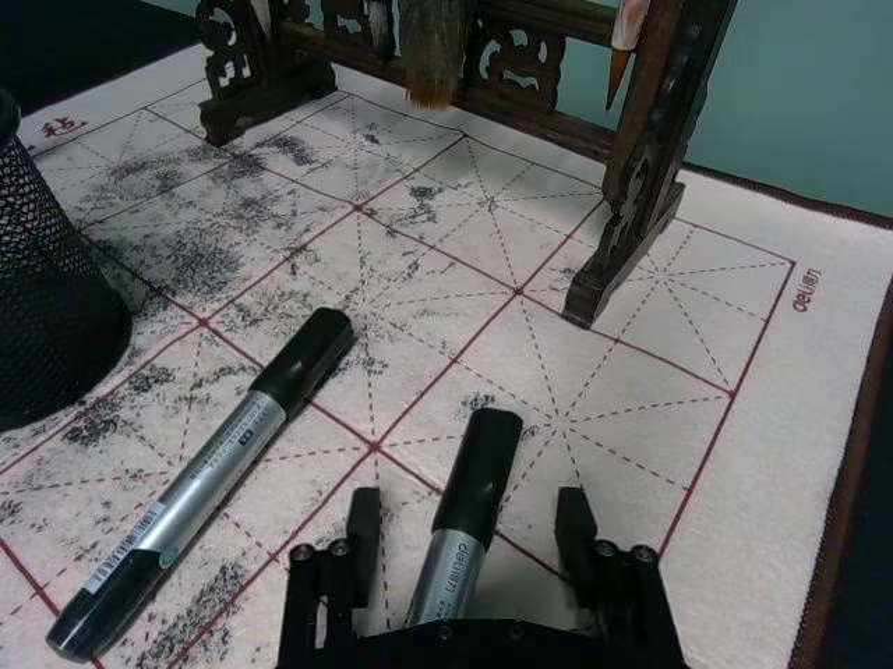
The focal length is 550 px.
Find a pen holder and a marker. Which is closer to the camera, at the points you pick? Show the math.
Pen holder: at (63, 317), depth ≈ 19.9 cm
Marker: at (119, 586), depth ≈ 15.6 cm
Comparison: 15.6 < 19.9
Closer: marker
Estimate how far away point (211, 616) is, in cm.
16.3
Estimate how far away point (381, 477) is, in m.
0.193
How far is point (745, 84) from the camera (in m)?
0.289
